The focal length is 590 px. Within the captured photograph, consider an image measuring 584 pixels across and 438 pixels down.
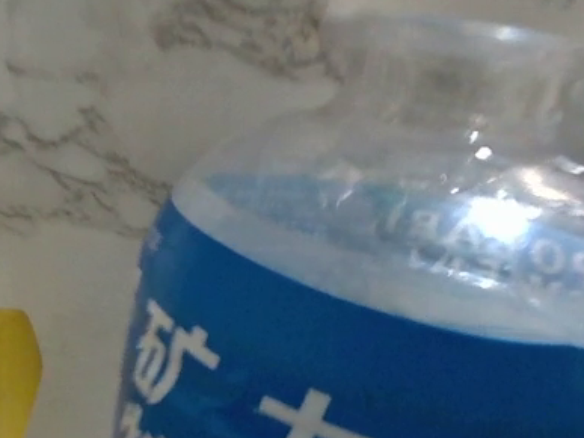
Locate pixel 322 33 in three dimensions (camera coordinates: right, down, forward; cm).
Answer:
(0.5, -3.1, 9.6)

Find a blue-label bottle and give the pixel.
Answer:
[456,405]

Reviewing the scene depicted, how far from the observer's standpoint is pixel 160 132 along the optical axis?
0.10 meters

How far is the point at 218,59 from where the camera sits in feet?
0.32

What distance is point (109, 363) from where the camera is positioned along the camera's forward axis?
0.11m

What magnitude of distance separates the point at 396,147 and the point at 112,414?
0.234 ft

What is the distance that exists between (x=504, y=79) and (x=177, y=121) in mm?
55

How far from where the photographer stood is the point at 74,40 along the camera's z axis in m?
0.10

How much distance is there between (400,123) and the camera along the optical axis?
0.10 metres

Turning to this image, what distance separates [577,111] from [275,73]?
2.03 inches

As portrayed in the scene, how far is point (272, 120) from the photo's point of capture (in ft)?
0.33

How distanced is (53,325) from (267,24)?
66 millimetres

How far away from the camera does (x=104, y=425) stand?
11.4 centimetres

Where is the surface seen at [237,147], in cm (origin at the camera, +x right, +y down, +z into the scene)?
(-0.9, -1.2, 10.0)

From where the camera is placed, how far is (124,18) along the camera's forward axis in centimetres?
9.6
